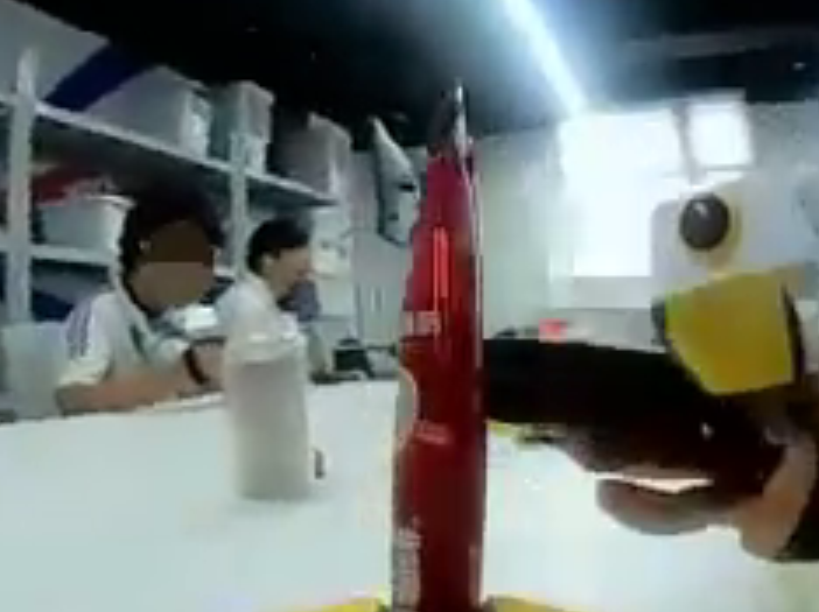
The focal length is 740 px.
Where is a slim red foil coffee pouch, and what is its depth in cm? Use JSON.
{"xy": [439, 344], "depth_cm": 10.7}
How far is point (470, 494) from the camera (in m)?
0.103
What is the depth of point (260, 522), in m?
0.540
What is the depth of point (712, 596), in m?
0.330
